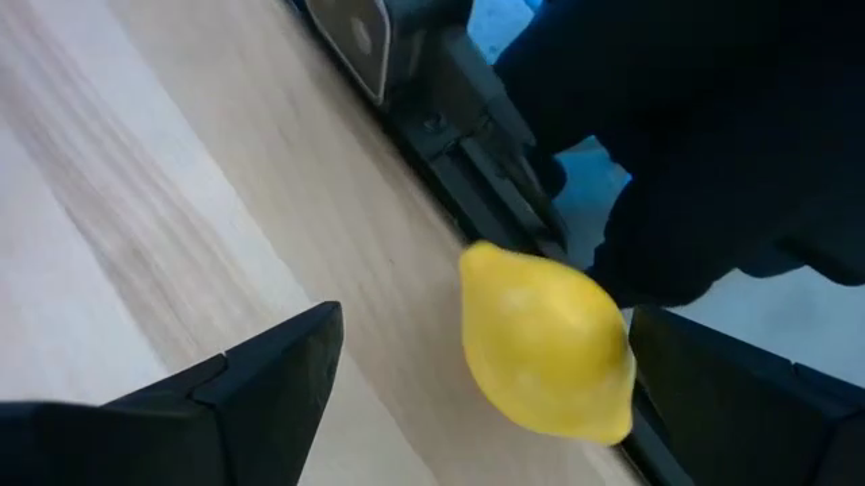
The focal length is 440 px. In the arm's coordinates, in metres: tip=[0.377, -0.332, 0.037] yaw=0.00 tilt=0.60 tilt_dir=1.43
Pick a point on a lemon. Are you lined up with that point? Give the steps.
Lemon: pixel (549, 336)
Going straight down, the gripper lands at: (470, 326)
Gap right in the picture ≈ 0.017 m
Gap up in the picture ≈ -0.003 m
Picture right, in the arm's axes = (cos(yaw), sin(yaw)) = (cos(0.00), sin(0.00)) = (1.000, 0.000)
Picture up, in the arm's axes = (-sin(yaw), cos(yaw)) = (0.000, 1.000)
Move = gap right × picture right + gap up × picture up = 0.017 × (1.000, 0.000) + (-0.003) × (0.000, 1.000) = (0.017, -0.003) m
Target = tip + move = (0.377, -0.332) + (0.017, -0.003) = (0.394, -0.335) m
Distance to move = √(0.017² + (-0.003)²) = 0.017 m
Lined up (within 0.02 m)? 0.017 < 0.02, so yes
